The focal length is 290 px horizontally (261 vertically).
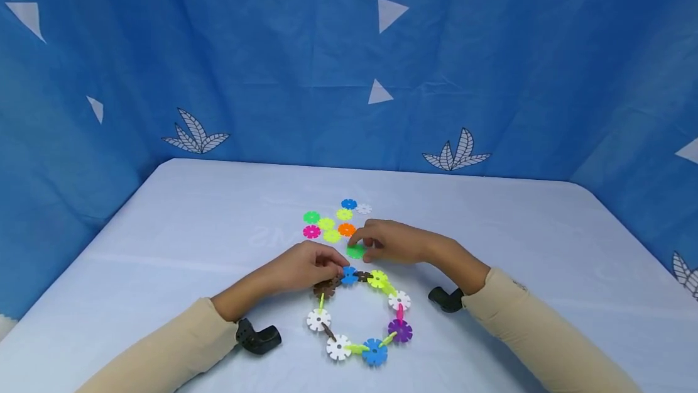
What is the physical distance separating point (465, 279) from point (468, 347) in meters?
0.111

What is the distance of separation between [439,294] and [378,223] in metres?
0.144

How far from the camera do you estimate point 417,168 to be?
699 mm

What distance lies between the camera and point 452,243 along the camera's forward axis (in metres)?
0.418

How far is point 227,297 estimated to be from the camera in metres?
0.355

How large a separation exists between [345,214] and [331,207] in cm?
3.6

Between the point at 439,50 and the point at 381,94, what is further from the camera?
the point at 381,94

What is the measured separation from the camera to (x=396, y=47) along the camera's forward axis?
50.3cm

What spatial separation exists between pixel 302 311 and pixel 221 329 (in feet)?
0.394

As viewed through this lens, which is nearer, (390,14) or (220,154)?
(390,14)

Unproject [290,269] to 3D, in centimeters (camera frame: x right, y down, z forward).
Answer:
(-8.1, 11.1, 39.8)

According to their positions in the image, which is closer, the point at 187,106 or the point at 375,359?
the point at 375,359

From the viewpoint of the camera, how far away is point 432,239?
422 millimetres

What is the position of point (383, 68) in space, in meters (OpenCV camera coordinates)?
(0.064, -0.263, 0.528)

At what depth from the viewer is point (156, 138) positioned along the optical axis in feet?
2.027

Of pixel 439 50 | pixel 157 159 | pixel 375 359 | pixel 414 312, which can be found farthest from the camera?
pixel 157 159

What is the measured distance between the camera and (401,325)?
40.6 cm

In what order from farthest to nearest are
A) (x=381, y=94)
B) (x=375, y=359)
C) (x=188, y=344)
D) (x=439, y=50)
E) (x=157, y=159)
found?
(x=157, y=159)
(x=381, y=94)
(x=439, y=50)
(x=375, y=359)
(x=188, y=344)

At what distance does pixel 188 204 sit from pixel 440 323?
0.496m

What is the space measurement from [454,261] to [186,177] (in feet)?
1.842

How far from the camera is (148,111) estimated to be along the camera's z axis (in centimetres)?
57.0

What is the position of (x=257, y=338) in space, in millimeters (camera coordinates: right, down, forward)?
(-114, 195, 362)

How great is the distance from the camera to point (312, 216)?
0.564 metres
